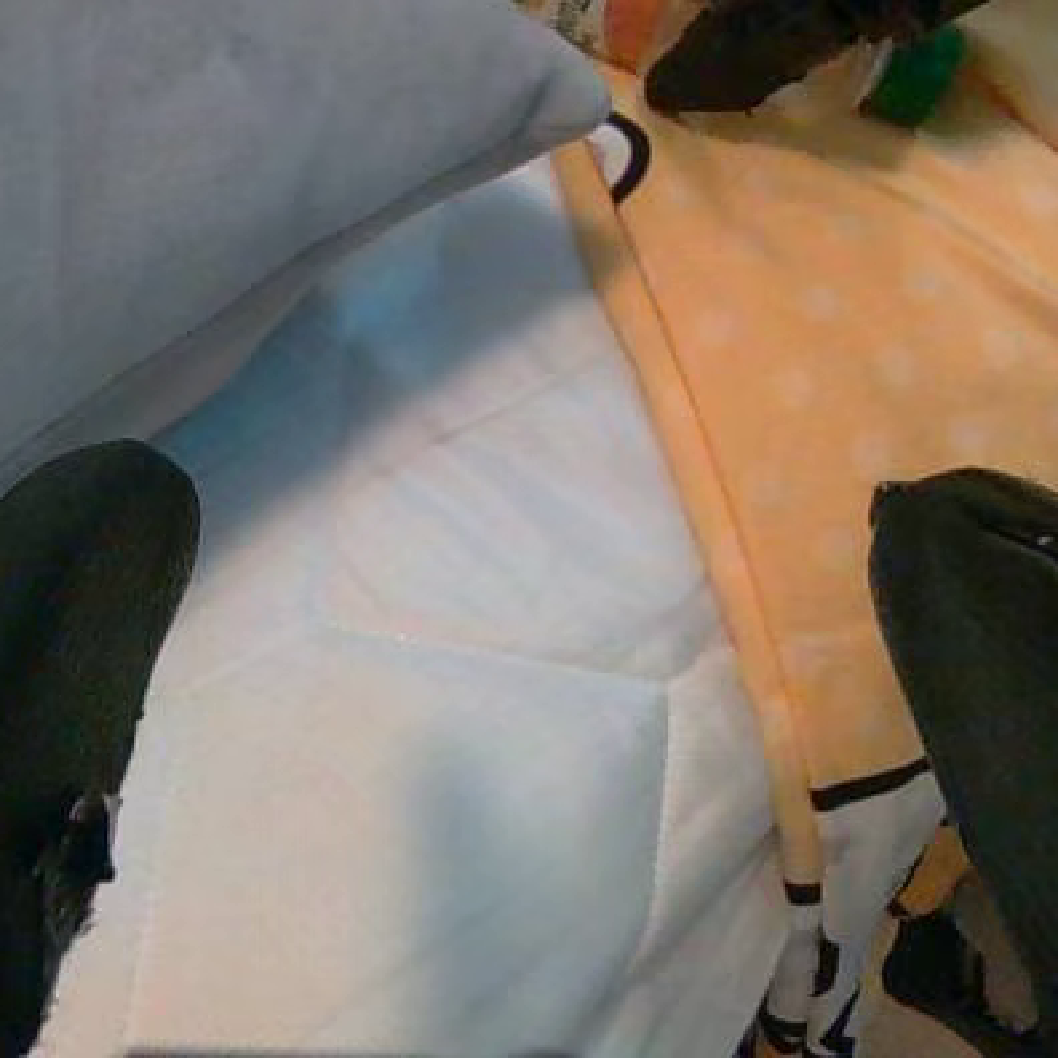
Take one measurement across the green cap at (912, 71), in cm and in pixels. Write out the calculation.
Actual size ≈ 2.1 cm
Edge pixels: (887, 57), (948, 91)
Size in the image = √((948 - 887)² + (91 - 57)²) = 70 px
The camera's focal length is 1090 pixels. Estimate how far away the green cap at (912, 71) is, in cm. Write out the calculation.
Depth = focal length · actual size / size in the image = 1090 · 2.1 / 70 = 32.7 cm
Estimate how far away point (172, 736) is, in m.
0.259
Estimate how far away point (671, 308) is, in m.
0.302
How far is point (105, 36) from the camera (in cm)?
19.2
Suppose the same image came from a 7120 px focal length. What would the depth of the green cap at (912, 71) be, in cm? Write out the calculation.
Depth = focal length · actual size / size in the image = 7120 · 2.1 / 70 = 213.6 cm
